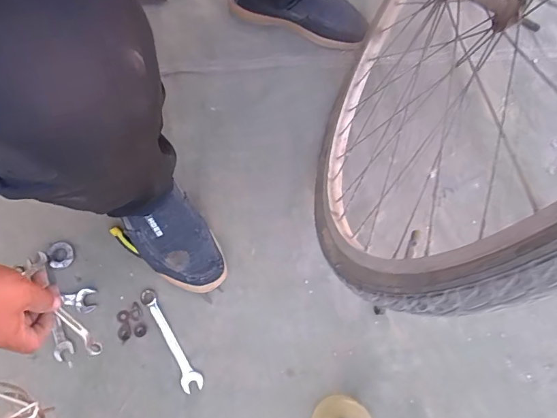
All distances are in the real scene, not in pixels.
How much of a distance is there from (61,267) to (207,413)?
297 mm

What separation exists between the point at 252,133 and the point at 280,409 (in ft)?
1.405

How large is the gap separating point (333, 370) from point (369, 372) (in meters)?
0.049

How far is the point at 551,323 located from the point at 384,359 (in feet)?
0.799

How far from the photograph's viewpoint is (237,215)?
66.8 centimetres

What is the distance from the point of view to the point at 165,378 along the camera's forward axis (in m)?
0.586

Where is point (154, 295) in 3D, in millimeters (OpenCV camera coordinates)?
(-186, 126, 611)

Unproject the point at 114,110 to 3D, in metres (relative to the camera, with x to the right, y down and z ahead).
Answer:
(-0.083, -0.049, 0.198)

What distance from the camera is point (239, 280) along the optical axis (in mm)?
629

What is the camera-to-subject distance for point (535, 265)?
0.765ft

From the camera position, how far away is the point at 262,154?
702mm

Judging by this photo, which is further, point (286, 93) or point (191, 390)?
point (286, 93)

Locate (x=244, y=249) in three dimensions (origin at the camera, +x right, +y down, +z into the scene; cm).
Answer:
(-5.5, 6.1, 64.6)

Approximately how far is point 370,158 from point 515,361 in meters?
0.345

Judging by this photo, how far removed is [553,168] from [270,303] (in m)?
0.493

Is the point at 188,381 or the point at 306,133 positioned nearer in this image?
the point at 188,381

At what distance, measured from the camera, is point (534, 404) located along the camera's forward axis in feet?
1.972

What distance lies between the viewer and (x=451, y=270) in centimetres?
29.1

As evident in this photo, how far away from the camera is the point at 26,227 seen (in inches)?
23.82

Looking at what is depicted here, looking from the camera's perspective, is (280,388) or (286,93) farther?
(286,93)

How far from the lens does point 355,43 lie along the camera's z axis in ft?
2.374
